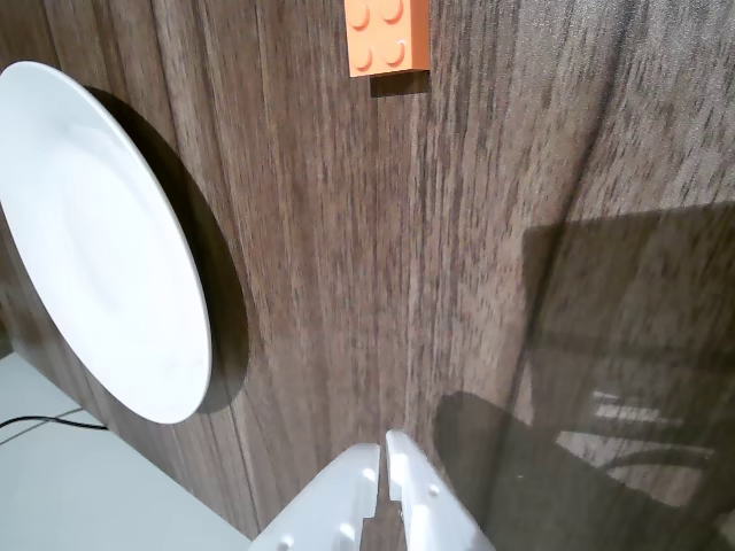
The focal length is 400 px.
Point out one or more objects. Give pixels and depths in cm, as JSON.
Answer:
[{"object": "plate", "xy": [99, 235], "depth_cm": 23.4}, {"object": "lego block", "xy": [389, 38], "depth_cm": 9.3}]

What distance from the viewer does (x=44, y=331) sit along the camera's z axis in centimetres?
40.5

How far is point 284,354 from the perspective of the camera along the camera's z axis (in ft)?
0.59

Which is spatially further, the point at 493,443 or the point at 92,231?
the point at 92,231

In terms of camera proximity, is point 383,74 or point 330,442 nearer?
point 383,74

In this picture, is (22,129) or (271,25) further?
(22,129)

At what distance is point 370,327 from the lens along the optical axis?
0.469 ft

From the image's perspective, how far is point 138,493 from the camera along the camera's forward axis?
0.37m

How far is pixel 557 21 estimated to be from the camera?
8.2 centimetres

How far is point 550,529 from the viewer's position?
0.13 metres

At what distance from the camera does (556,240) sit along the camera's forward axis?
0.10m

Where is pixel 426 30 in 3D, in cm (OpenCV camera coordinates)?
(2.2, -6.4, 9.6)

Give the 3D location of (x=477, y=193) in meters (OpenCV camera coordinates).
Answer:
(0.037, -0.028, 0.104)

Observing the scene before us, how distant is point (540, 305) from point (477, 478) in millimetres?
69

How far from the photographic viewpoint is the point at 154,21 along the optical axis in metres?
0.15

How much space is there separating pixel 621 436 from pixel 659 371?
0.86 inches

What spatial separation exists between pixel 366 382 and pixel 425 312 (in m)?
0.04

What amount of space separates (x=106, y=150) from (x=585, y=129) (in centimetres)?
19.2
